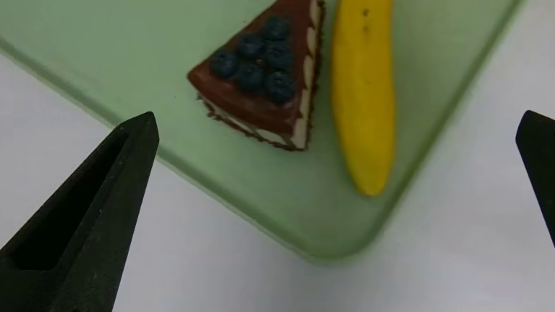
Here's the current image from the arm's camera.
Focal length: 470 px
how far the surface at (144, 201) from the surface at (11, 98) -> Straight line: 12.4 cm.
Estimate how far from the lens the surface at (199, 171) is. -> Roughly 29.5 cm from the viewpoint.
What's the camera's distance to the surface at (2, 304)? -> Somewhere near 6.8 cm.
